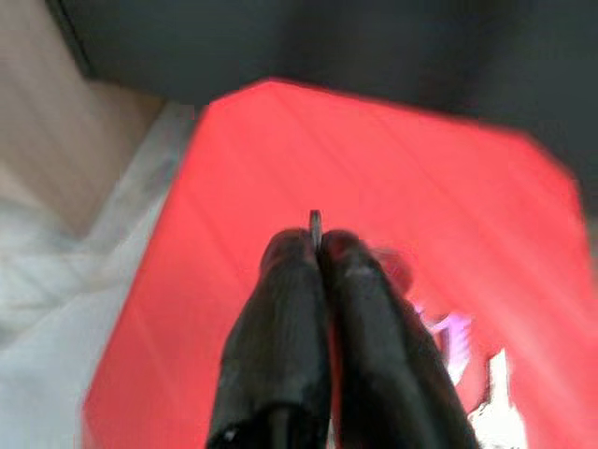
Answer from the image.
### What's the straight distance from the keys @ [315, 223] over to the surface at [462, 330]?
Options: 12.2 centimetres | 46.3 centimetres | 23.8 centimetres | 90.2 centimetres
12.2 centimetres

### How far into the scene is the keys @ [315, 223], counting from the camera?
Options: 7.8 centimetres | 22.5 centimetres | 15.8 centimetres | 11.1 centimetres
11.1 centimetres

### Please tell me the depth of the surface at [224, 372] as seen from the camera.
Options: 0.7 centimetres | 3.0 centimetres | 1.5 centimetres | 6.0 centimetres
6.0 centimetres

### If I'm looking through this camera, how far away is the surface at [503, 190]?
Options: 12.4 centimetres | 23.5 centimetres
23.5 centimetres

### What is the true 3D distance from the surface at [535, 425] to the surface at [224, 372]?
Options: 17.7 centimetres | 4.1 centimetres | 2.0 centimetres | 8.5 centimetres
17.7 centimetres

### The surface at [247, 172] — depth?
Options: 32.6 centimetres | 15.2 centimetres | 22.2 centimetres
22.2 centimetres

